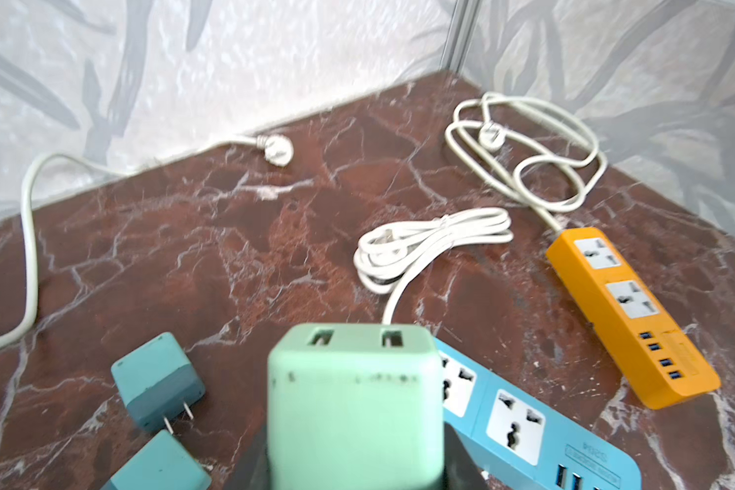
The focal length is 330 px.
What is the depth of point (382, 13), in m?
0.50
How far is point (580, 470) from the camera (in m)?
0.21
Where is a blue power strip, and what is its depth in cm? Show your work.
Location: (568, 471)
Opposite edges: (508, 486), (554, 411)
Apparent size = sqrt((554 - 508)^2 + (486 - 411)^2) = 88 px
Actual size: about 5.6 cm
Distance = focal length * actual size / apparent size = 330 * 5.6 / 88 = 21.0 cm
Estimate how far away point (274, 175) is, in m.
0.39
